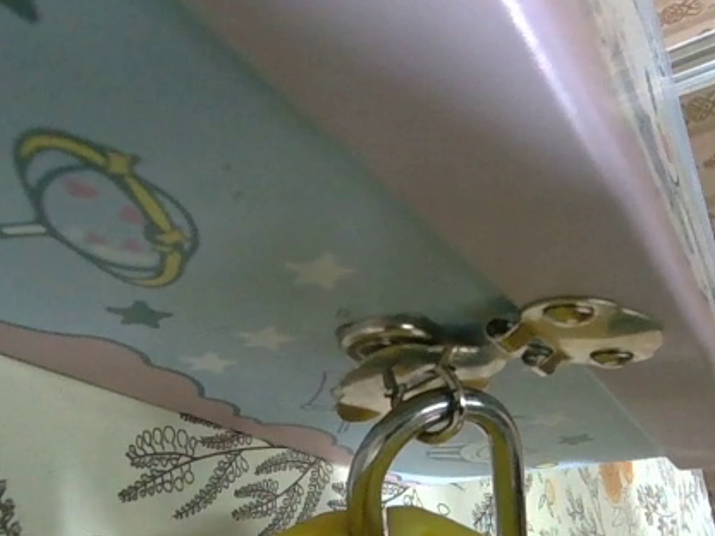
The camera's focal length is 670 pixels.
In the actual world, the spot at column 14, row 504 is how far from the spot at column 155, row 251 (mm)? Roughly is fine. Answer in a sentence.
Answer: It's about 38 millimeters.
What is the depth value of the spot at column 270, row 320 (mm)? Roughly is fine. Tell me briefly.
Answer: Somewhere near 80 millimeters.
distance from camera to the spot at column 262, row 428 (mm)? Roughly is fine. Tell me briefly.
Answer: About 113 millimeters.
distance from camera to the spot at column 604, row 444 (mm)? Roughly is fine. Tell me briefly.
Answer: Looks like 124 millimeters.
How far away from the viewer does the spot at column 14, row 504 sit (mm)? Roughly is fine. Tell me briefly.
Answer: Roughly 79 millimeters from the viewpoint.
Given the spot at column 585, row 487 and the spot at column 155, row 251, return the one closer to the camera. Answer in a sentence.
Answer: That would be the spot at column 155, row 251.
